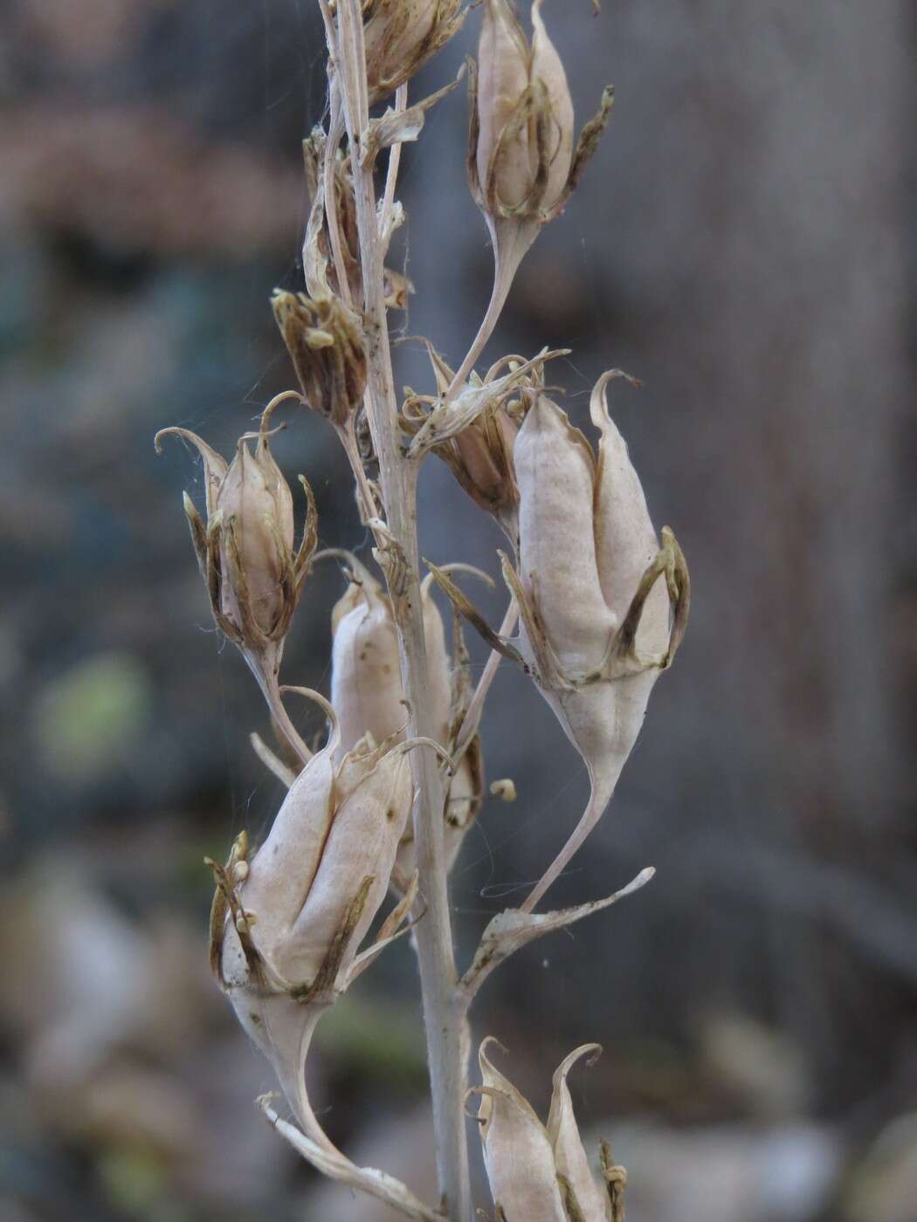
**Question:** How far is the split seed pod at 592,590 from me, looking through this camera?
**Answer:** 9.5 centimetres, roughly.

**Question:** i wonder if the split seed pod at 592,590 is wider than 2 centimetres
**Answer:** No.

